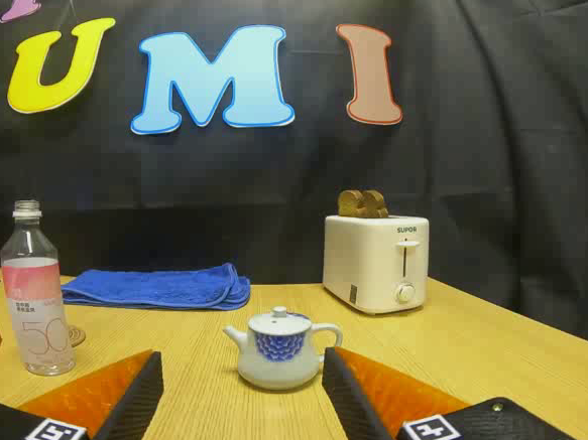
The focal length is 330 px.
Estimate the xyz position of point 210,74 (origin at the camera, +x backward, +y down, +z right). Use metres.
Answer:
(-0.632, -0.370, -0.174)

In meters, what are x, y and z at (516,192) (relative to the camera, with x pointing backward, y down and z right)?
(-0.722, -0.079, 0.613)

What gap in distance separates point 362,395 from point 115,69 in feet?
2.630

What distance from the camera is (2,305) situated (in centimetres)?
37.1

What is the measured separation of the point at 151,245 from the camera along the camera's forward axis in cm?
62.8

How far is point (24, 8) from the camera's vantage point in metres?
0.499

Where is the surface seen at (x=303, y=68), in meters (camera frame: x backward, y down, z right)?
(-0.672, -0.393, 0.034)

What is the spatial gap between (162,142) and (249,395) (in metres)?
0.566

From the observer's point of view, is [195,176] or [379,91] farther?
[379,91]

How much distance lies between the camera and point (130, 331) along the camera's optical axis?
38.2cm

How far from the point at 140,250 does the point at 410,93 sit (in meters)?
0.774

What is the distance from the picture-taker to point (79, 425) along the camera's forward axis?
6.5 cm

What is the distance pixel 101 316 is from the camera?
422mm

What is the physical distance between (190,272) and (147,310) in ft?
0.558

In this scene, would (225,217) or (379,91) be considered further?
(379,91)

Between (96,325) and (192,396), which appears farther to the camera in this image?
(96,325)

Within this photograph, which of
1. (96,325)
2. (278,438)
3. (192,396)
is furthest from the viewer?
(96,325)

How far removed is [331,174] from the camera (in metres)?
0.690

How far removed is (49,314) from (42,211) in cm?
49.5

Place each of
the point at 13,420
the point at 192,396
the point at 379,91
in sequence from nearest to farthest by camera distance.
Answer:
the point at 13,420
the point at 192,396
the point at 379,91

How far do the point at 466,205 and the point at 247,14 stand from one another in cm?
76.4

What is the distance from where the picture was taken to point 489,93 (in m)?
0.734

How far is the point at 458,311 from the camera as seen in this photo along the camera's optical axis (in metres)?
0.466
